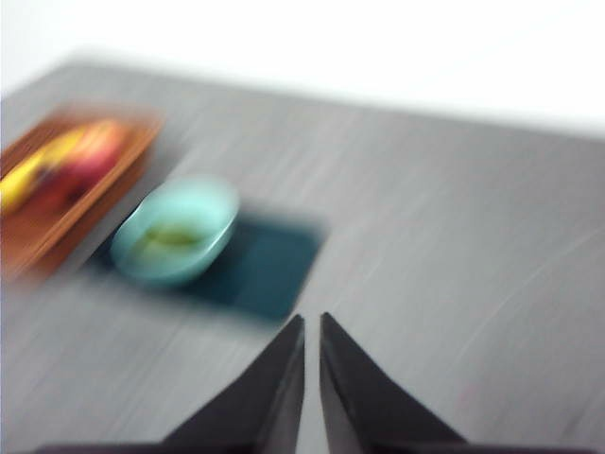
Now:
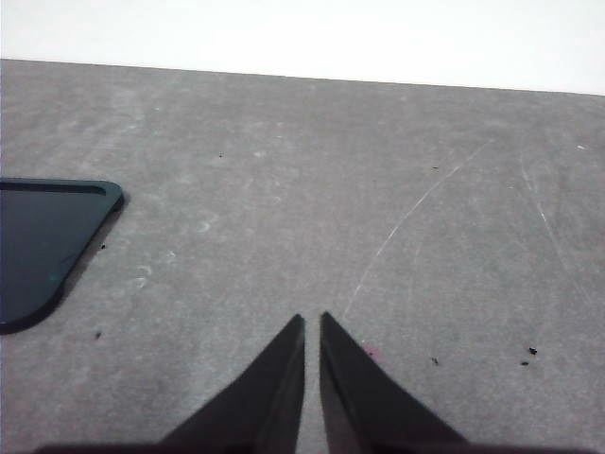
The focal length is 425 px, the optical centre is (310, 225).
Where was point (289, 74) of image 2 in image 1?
[452, 108]
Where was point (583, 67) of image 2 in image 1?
out of view
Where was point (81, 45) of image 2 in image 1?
[289, 75]
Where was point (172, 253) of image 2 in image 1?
[356, 287]
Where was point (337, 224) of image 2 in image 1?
[469, 282]
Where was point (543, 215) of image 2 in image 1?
out of view
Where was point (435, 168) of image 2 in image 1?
[563, 237]
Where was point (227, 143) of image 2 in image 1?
[394, 189]
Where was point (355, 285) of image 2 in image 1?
[473, 335]
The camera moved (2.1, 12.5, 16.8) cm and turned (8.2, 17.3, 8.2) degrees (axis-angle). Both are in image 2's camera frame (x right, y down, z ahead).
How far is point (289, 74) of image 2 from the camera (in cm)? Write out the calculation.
Match in image 1: (452, 108)
Lens distortion: small
Without the rotation = (452, 108) rotated by (-8.2, -17.3, -8.2) degrees = (305, 167)
Shift in y = 167 − 74 = 93 px
Pixels from centre = 167 − 225 = -58 px
Depth = (focal length × move down − pixels from centre × move ahead) / shift = (425 × 12.5 − (-58) × 16.8) / 93 = (5312.5 − (-974.4)) / 93 = 6286.9 / 93 = 67.6 cm
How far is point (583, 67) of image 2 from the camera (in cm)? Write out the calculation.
Match in image 1: out of view, so can't triangulate
Depth ≈ 65.3 cm
